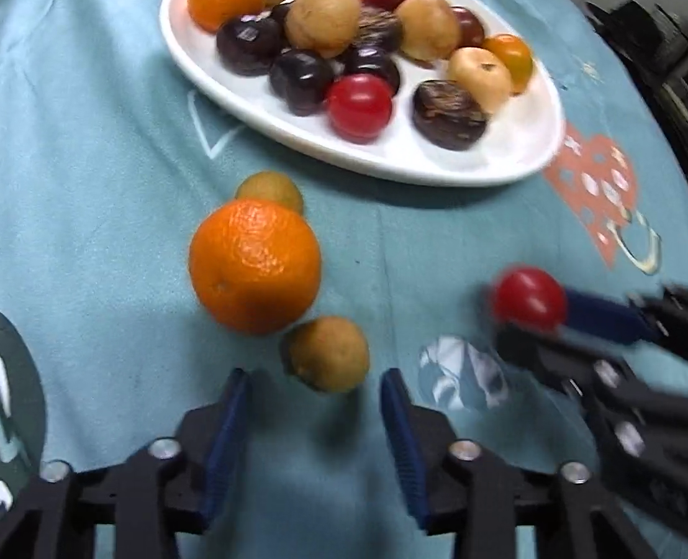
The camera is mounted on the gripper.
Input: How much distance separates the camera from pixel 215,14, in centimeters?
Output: 16.2 cm.
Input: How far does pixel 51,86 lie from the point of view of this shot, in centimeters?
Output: 14.7 cm.
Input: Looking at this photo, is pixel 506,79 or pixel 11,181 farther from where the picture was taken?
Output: Pixel 506,79.
